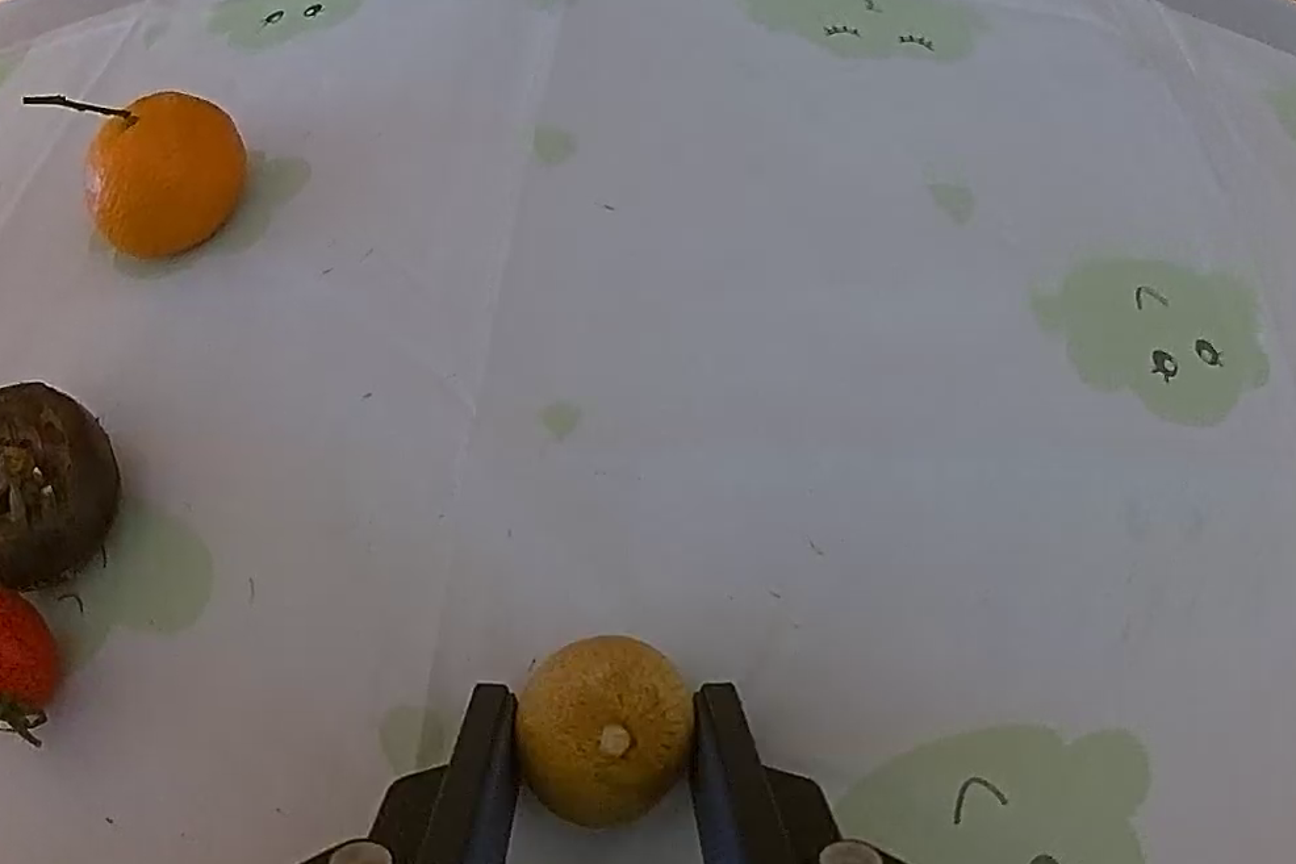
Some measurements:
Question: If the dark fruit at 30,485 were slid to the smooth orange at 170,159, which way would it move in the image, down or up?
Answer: up

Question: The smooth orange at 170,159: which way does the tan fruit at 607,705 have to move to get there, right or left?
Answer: left

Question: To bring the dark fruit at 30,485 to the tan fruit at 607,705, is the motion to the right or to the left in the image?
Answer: right

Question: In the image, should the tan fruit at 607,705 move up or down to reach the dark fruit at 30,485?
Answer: up

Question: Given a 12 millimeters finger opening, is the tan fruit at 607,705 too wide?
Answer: yes

